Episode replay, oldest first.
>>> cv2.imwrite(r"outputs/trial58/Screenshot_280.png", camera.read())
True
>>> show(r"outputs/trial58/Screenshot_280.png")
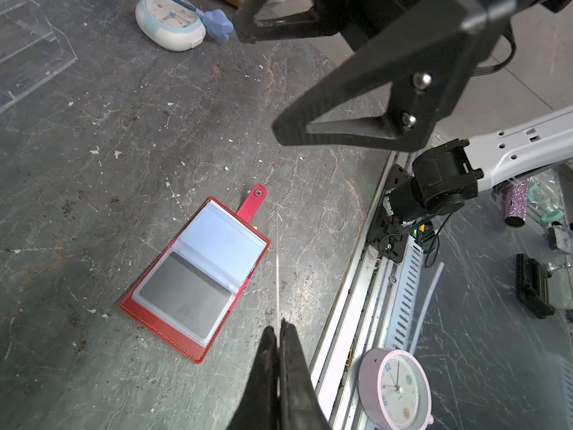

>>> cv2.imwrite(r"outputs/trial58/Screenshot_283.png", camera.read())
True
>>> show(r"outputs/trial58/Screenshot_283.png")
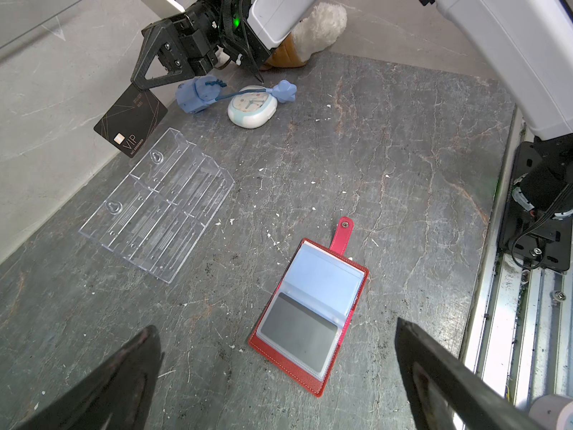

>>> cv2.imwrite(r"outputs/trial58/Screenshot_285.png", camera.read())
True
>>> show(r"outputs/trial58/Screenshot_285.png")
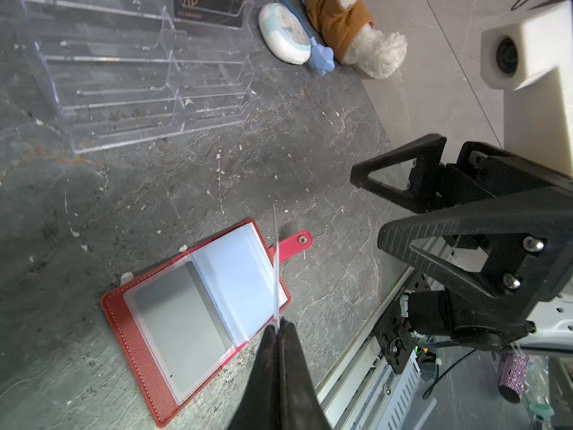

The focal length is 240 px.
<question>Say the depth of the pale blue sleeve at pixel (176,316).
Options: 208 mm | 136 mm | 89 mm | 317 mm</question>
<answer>208 mm</answer>
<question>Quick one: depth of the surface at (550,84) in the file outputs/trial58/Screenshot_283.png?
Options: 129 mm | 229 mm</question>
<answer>229 mm</answer>
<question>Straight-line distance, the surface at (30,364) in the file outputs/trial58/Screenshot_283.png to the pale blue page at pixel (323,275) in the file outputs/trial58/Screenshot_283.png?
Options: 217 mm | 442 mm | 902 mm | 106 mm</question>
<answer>442 mm</answer>
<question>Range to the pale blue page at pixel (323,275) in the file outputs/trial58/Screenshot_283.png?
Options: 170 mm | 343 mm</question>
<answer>343 mm</answer>
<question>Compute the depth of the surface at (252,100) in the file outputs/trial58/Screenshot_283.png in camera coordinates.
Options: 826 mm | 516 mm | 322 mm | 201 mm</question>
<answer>516 mm</answer>
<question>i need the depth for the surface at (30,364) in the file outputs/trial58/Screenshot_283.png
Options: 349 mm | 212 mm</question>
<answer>349 mm</answer>
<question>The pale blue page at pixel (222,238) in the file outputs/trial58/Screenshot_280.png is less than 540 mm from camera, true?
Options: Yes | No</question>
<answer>Yes</answer>
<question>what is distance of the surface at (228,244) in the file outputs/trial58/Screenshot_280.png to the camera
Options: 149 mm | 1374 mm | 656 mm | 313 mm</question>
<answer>313 mm</answer>
